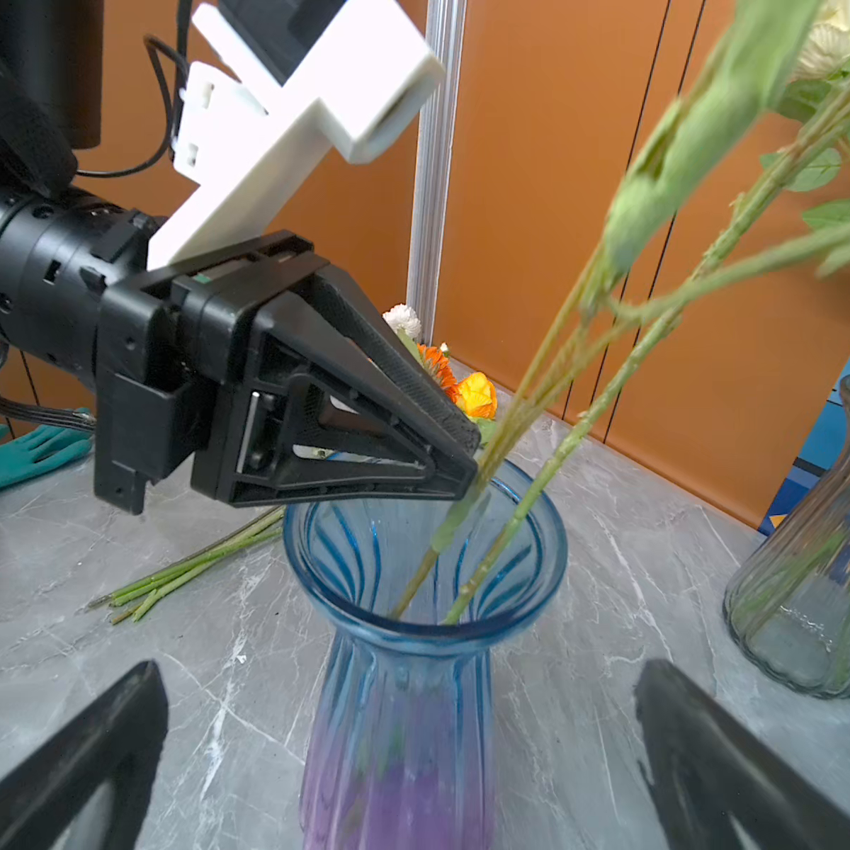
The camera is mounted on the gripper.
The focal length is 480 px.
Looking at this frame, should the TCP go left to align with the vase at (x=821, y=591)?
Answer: no
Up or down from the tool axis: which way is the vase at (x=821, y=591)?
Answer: For pointing at the vase at (x=821, y=591), the required vertical shift in the gripper's frame is down.
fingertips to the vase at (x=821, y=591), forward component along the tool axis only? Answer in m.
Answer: The along-axis distance from the fingertips to the vase at (x=821, y=591) works out to 0.201 meters.
